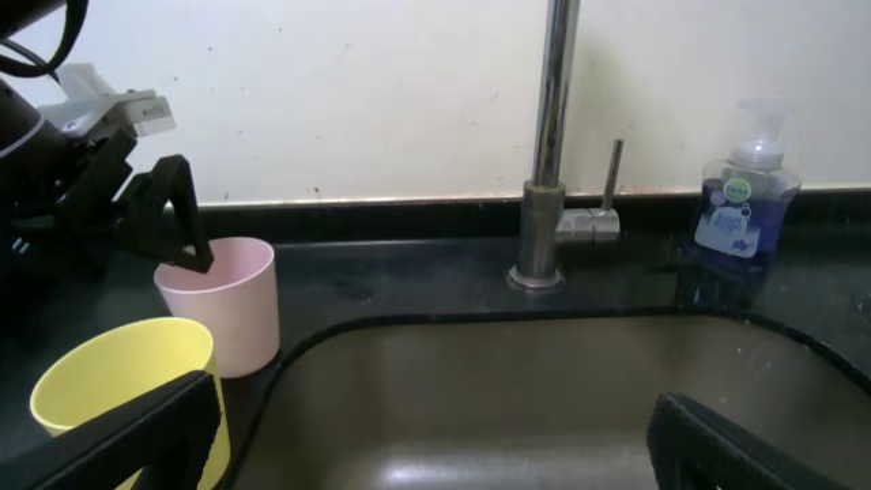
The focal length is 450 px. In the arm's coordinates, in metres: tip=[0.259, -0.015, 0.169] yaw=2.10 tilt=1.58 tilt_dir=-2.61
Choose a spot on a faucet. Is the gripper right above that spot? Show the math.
Faucet: pixel (553, 150)
Going straight down, the gripper lands: below the image
Error right in the image ≈ 0.091 m
Error up in the image ≈ 0.290 m
Image right, in the arm's axes = (cos(yaw), sin(yaw)) = (cos(2.10), sin(2.10)) = (-0.505, 0.863)
Image up, in the arm's axes = (-sin(yaw), cos(yaw)) = (-0.863, -0.505)
Move = error right × image right + error up × image up = 0.091 × (-0.505, 0.863) + 0.290 × (-0.863, -0.505) = (-0.296, -0.068) m
Target = tip + move = (0.259, -0.015) + (-0.296, -0.068) = (-0.037, -0.083) m
Distance to move = √((-0.296)² + (-0.068)²) = 0.304 m
Lined up (within 0.02 m)? 0.304 ≥ 0.02, so no
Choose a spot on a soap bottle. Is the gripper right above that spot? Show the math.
Soap bottle: pixel (747, 191)
Going straight down, the gripper lands: below the image
Error right in the image ≈ 0.276 m
Error up in the image ≈ 0.315 m
Image right, in the arm's axes = (cos(yaw), sin(yaw)) = (cos(2.10), sin(2.10)) = (-0.505, 0.863)
Image up, in the arm's axes = (-sin(yaw), cos(yaw)) = (-0.863, -0.505)
Move = error right × image right + error up × image up = 0.276 × (-0.505, 0.863) + 0.315 × (-0.863, -0.505) = (-0.411, 0.079) m
Target = tip + move = (0.259, -0.015) + (-0.411, 0.079) = (-0.152, 0.064) m
Distance to move = √((-0.411)² + 0.079²) = 0.419 m
Lined up (within 0.02 m)? 0.419 ≥ 0.02, so no
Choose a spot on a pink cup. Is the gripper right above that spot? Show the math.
Pink cup: pixel (229, 312)
Going straight down, the gripper lands: below the image
Error right in the image ≈ -0.142 m
Error up in the image ≈ 0.165 m
Image right, in the arm's axes = (cos(yaw), sin(yaw)) = (cos(2.10), sin(2.10)) = (-0.505, 0.863)
Image up, in the arm's axes = (-sin(yaw), cos(yaw)) = (-0.863, -0.505)
Move = error right × image right + error up × image up = -0.142 × (-0.505, 0.863) + 0.165 × (-0.863, -0.505) = (-0.071, -0.206) m
Target = tip + move = (0.259, -0.015) + (-0.071, -0.206) = (0.188, -0.221) m
Distance to move = √((-0.071)² + (-0.206)²) = 0.218 m
Lined up (within 0.02 m)? 0.218 ≥ 0.02, so no
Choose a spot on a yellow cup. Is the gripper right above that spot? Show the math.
Yellow cup: pixel (117, 388)
Going straight down, the gripper lands: below the image
Error right in the image ≈ -0.180 m
Error up in the image ≈ 0.106 m
Image right, in the arm's axes = (cos(yaw), sin(yaw)) = (cos(2.10), sin(2.10)) = (-0.505, 0.863)
Image up, in the arm's axes = (-sin(yaw), cos(yaw)) = (-0.863, -0.505)
Move = error right × image right + error up × image up = -0.180 × (-0.505, 0.863) + 0.106 × (-0.863, -0.505) = (-0.001, -0.209) m
Target = tip + move = (0.259, -0.015) + (-0.001, -0.209) = (0.258, -0.224) m
Distance to move = √((-0.001)² + (-0.209)²) = 0.209 m
Lined up (within 0.02 m)? 0.209 ≥ 0.02, so no
